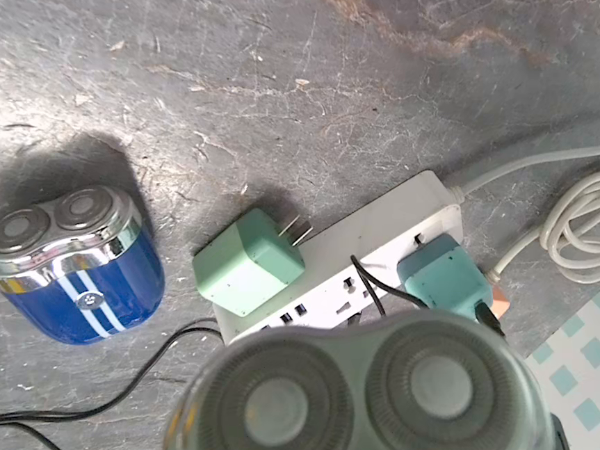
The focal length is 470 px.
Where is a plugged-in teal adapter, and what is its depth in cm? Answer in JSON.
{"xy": [440, 274], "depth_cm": 27.5}
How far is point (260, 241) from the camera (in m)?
0.235
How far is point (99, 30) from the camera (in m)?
0.164
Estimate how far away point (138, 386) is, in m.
0.294
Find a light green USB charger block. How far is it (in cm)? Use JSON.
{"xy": [249, 262], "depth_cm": 23.3}
